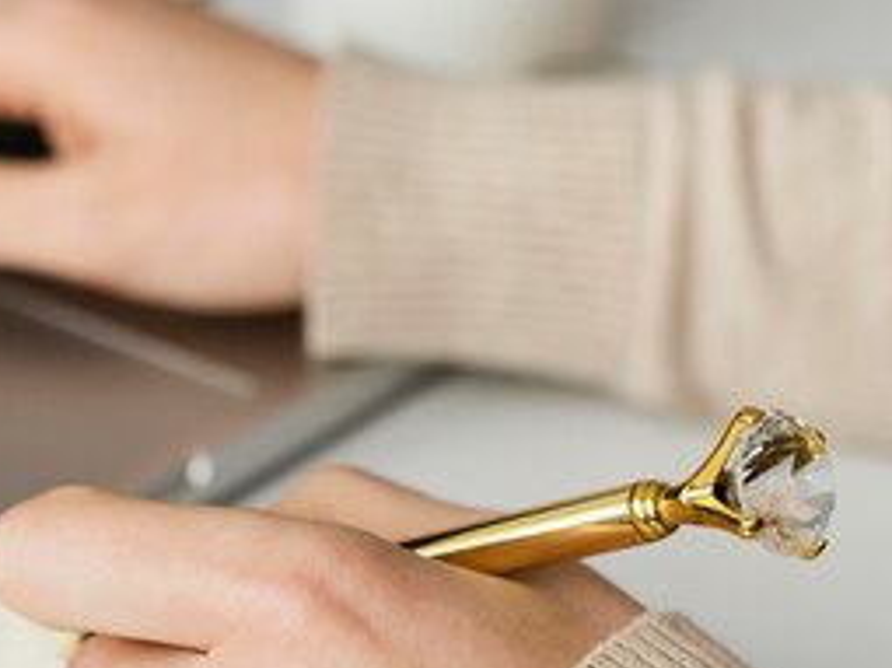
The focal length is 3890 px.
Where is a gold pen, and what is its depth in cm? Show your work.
Pixel: (648, 508)
Endpoints: (407, 550), (830, 470)
Apparent size = √((830 - 407)² + (550 - 470)²) = 430 px
Physical size ≈ 6.9 cm
Distance from the camera = focal length · physical size / apparent size = 3890 · 6.9 / 430 = 62.4 cm
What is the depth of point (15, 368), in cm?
84.4
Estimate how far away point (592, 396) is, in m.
0.852
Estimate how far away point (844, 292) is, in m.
0.823
